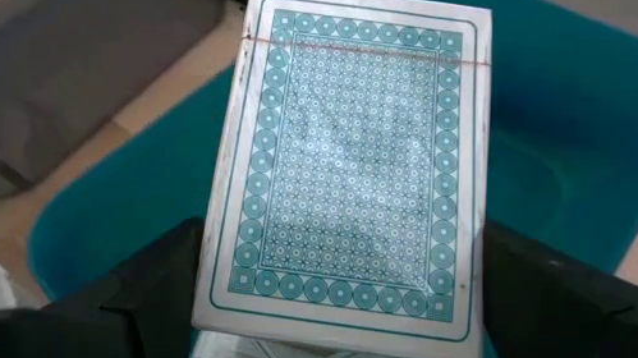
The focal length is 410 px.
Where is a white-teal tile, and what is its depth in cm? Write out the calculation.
Pixel: (350, 163)
Opposite edges: (219, 154), (484, 188)
Size in pixels = sqrt((484 - 219)^2 + (188 - 154)^2) = 267 px
True size ≈ 6.2 cm
Distance = focal length * true size / size in pixels = 410 * 6.2 / 267 = 9.5 cm
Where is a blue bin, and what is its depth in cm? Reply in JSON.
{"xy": [560, 124], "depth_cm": 17.0}
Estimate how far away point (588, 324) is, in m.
0.063
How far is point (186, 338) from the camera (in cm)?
8.7
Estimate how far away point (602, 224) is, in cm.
12.3
